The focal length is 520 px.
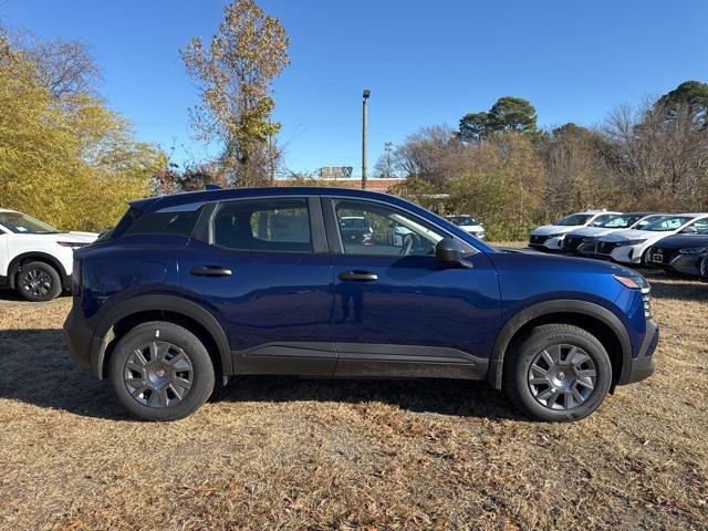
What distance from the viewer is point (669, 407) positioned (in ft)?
13.4

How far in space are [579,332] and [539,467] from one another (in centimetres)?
102

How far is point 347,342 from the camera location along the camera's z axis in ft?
12.1

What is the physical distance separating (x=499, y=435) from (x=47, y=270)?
7.56 m

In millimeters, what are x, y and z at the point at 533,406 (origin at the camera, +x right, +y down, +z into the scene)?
(1277, 1002, 3709)

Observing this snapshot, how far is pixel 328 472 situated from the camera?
3.11m

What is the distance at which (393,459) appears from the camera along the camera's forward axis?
3.26m

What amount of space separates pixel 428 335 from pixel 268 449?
131 cm

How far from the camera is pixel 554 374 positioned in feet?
12.1

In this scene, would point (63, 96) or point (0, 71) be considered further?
point (63, 96)

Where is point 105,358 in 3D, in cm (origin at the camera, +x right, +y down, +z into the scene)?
(-184, 69, 386)

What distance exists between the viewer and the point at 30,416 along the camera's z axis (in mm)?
3908

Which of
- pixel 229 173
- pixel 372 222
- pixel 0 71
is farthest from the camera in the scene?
pixel 229 173

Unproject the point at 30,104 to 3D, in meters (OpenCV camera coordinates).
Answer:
(-6.54, -3.25, 10.55)

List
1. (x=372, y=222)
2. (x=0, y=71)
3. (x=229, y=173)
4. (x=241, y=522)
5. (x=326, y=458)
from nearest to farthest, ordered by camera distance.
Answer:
(x=241, y=522), (x=326, y=458), (x=372, y=222), (x=0, y=71), (x=229, y=173)

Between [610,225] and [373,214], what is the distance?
627 inches

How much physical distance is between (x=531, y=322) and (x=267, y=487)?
211cm

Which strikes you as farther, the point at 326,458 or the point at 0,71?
the point at 0,71

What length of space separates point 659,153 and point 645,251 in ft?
78.2

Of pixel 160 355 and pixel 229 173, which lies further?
pixel 229 173

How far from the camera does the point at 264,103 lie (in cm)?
1784

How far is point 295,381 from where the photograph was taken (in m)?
4.62

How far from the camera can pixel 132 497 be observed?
2.84 m
